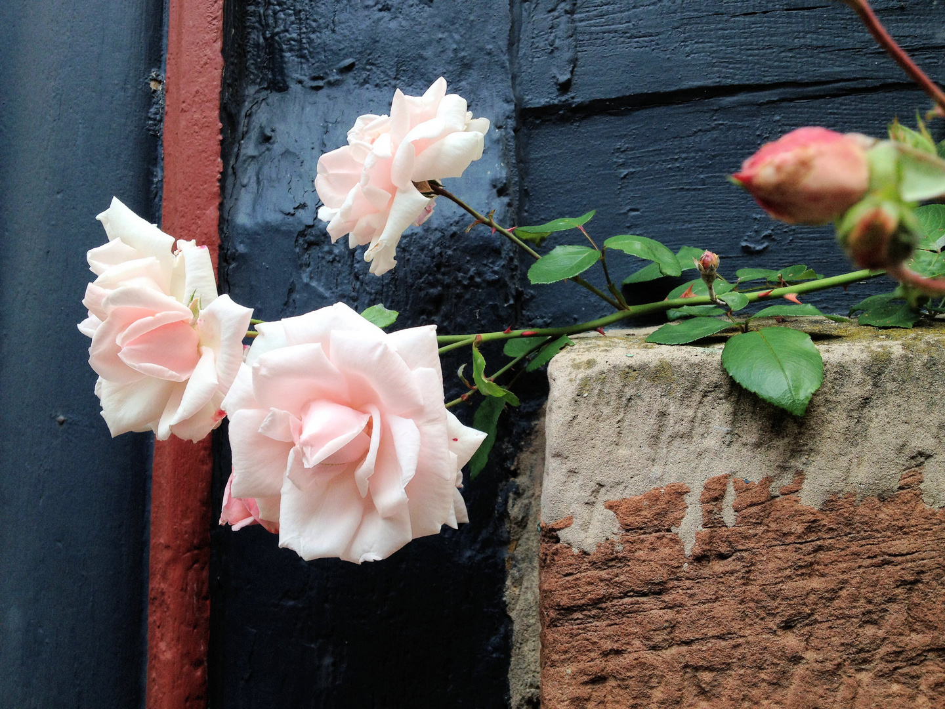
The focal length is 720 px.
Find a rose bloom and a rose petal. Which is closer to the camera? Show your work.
Rose bloom: at (346, 436), depth: about 21.4 cm
Rose petal: at (225, 335), depth: about 25.3 cm
Comparison: 21.4 < 25.3
Answer: rose bloom
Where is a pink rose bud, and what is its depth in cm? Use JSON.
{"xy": [807, 175], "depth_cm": 13.6}
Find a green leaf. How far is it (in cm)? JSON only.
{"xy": [776, 366], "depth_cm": 27.9}
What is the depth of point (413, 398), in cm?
22.3
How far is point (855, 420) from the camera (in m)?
0.288
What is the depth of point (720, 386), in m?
0.293
